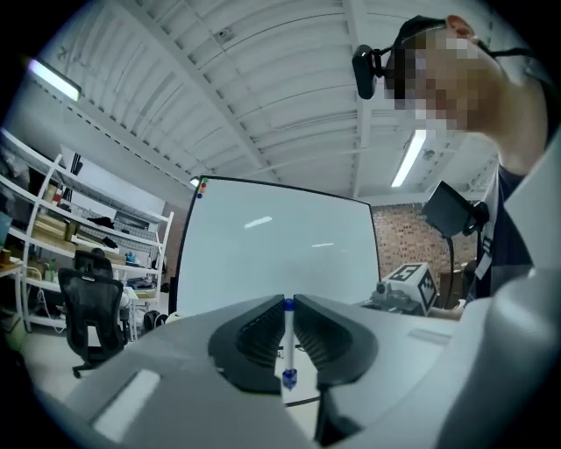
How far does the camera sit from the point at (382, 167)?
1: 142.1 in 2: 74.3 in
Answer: 2
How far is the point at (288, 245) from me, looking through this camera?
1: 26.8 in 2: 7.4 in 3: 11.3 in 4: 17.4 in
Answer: 1
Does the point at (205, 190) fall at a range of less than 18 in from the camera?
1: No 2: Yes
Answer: 1
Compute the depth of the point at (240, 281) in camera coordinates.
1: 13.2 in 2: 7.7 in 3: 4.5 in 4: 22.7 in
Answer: 4
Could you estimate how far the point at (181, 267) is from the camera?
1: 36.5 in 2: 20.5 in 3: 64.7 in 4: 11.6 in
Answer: 2
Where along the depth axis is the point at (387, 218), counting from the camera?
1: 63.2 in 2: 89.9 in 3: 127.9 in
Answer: 2
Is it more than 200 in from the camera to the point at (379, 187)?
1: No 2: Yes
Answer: 1
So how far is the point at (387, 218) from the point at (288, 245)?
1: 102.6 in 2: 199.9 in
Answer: 1
